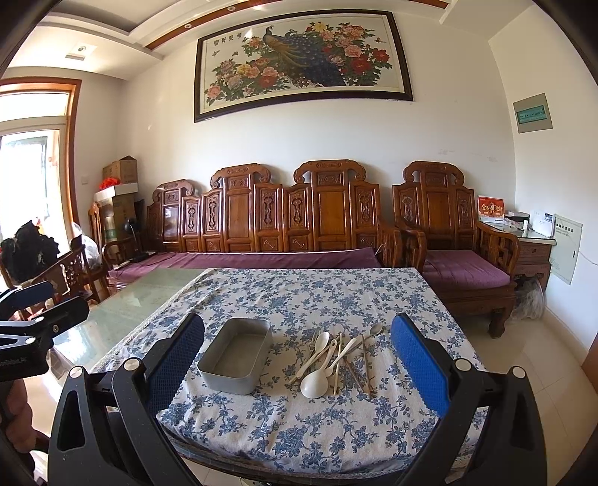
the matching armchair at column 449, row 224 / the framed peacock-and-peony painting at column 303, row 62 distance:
169 cm
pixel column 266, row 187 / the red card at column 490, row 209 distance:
181 cm
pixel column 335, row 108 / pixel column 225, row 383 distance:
177 cm
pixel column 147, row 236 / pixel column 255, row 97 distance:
164 cm
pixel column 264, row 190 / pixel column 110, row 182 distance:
160 cm
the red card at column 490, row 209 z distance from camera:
132 cm
